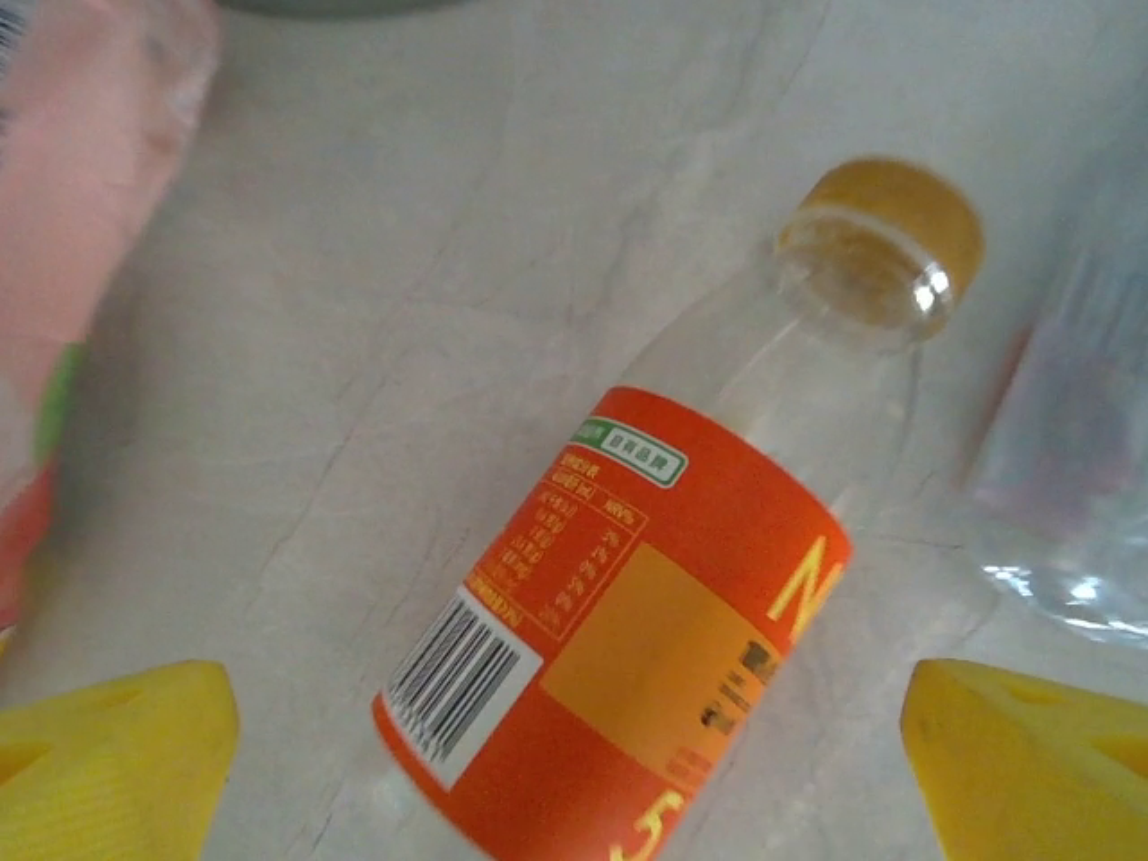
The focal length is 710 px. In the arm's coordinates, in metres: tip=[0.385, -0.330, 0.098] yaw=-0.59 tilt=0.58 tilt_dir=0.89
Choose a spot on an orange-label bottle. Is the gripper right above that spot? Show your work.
Orange-label bottle: at (682, 610)
Going straight down, the gripper lands at: (562, 672)
Offset right in the picture ≈ 0.019 m
Offset up in the picture ≈ 0.009 m
Picture right, in the arm's axes = (cos(yaw), sin(yaw)) = (cos(-0.59), sin(-0.59)) = (0.831, -0.556)
Picture up, in the arm's axes = (-sin(yaw), cos(yaw)) = (0.556, 0.831)
Move = offset right · picture right + offset up · picture up = 0.019 · (0.831, -0.556) + 0.009 · (0.556, 0.831) = (0.021, -0.003) m
New position = tip + move = (0.385, -0.330) + (0.021, -0.003) = (0.406, -0.333) m
Distance to move = √(0.021² + (-0.003)²) = 0.021 m
Lined up (within 0.02 m)? 0.021 ≥ 0.02, so no
